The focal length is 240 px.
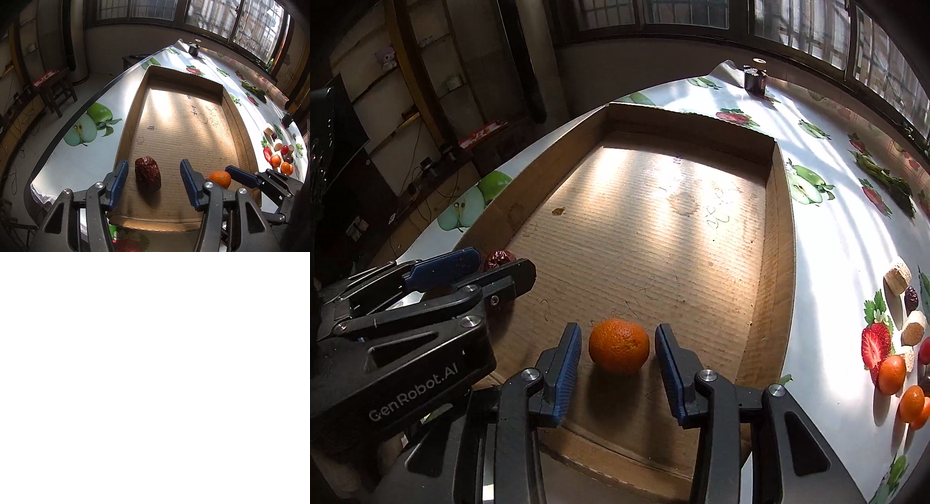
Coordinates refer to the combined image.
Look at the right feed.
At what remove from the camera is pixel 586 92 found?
1.48 m

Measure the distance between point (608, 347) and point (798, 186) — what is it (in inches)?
10.15

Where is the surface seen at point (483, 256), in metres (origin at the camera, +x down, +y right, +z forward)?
(-0.009, -0.104, 0.165)

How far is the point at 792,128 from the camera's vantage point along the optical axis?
0.28 meters

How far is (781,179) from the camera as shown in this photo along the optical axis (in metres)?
0.16

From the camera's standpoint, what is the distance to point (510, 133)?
1105mm

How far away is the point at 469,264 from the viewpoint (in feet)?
0.42

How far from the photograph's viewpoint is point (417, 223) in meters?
1.11

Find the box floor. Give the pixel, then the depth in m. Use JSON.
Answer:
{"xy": [723, 239], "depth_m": 0.163}

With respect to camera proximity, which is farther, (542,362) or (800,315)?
(800,315)

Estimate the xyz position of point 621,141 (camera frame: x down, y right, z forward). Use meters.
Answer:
(-0.144, 0.006, 0.246)

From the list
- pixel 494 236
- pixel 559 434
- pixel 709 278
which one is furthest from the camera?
pixel 494 236

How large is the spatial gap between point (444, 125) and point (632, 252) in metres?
1.88

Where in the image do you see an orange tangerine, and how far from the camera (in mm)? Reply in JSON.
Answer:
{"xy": [619, 346], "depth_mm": 104}

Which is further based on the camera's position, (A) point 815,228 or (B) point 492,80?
(B) point 492,80

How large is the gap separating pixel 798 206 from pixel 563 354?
9.51 inches

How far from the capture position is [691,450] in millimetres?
96

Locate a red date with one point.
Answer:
[912, 295]

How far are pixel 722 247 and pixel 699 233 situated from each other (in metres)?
0.02

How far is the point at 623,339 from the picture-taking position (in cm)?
10.5
